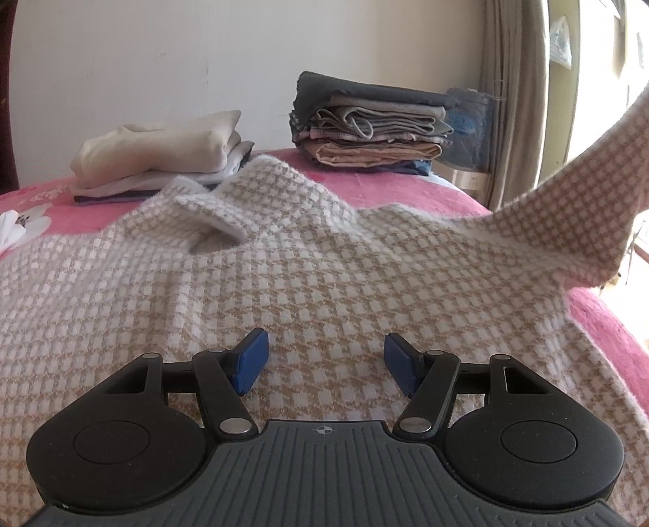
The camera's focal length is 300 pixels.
### Verify: the checked sweater at column 284, row 276 has smaller depth from the camera than the pink bedspread at column 426, row 185. Reply YES or NO.
YES

### Verify: point column 459, row 324 has smaller depth from the camera than point column 201, row 278. Reply YES or NO.
YES

### Verify: point column 498, row 191 has smaller depth from the camera than the curtain at column 515, row 101. Reply YES or NO.
NO

### Verify: point column 304, row 427 has smaller depth from the camera than point column 280, row 83. Reply YES or NO.
YES

### Verify: point column 461, row 118 has smaller depth from the camera than point column 421, row 420. Reply YES or NO.
NO

### Can you estimate how far point column 461, row 118 is from the curtain at column 515, row 101?
The estimated distance from point column 461, row 118 to the curtain at column 515, row 101 is 28.1 centimetres.

